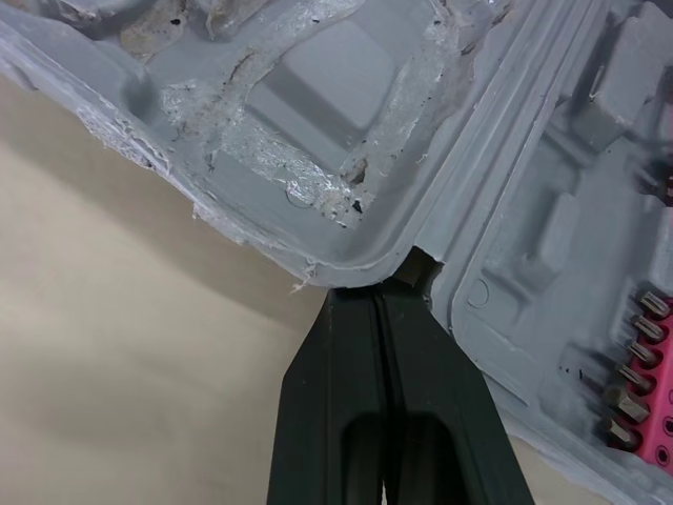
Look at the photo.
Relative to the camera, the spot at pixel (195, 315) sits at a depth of 3.8 inches.
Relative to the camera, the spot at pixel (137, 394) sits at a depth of 3.5 inches.
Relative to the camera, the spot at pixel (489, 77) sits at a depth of 4.1 inches.
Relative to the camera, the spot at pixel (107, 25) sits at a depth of 3.4 inches.
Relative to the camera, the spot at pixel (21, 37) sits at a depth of 2.6 inches.
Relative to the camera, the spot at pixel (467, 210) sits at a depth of 3.7 inches.
